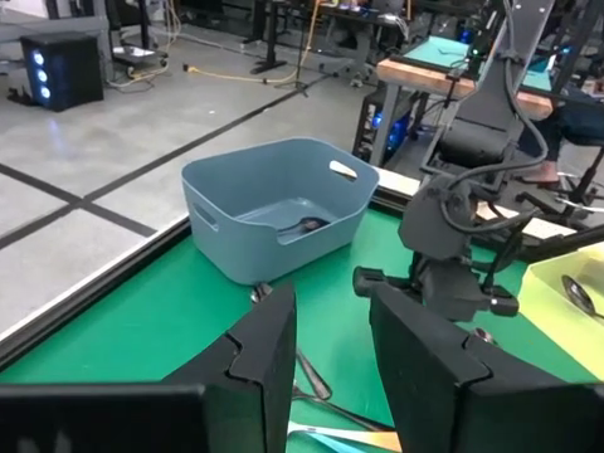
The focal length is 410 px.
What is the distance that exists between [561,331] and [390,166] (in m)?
1.966

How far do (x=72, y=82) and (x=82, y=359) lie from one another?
10.224ft

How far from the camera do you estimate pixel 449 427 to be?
6.3 cm

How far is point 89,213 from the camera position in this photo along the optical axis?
78.00 inches

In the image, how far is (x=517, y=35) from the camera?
1.380 ft

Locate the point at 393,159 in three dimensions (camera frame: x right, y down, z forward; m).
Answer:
(0.557, -0.412, 2.504)

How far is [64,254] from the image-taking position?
1719mm

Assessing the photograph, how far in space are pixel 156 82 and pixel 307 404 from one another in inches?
151.80

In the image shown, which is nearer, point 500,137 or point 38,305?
point 500,137

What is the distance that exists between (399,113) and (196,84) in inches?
84.20

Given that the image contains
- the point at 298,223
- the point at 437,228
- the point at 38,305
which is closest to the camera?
the point at 437,228

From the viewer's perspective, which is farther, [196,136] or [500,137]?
[196,136]

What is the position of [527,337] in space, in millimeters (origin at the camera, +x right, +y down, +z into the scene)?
(297, 146, 534)

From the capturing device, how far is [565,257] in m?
0.598

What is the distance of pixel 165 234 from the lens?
1.950 ft

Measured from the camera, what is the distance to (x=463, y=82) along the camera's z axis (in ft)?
5.851

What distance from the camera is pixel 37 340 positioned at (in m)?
0.429

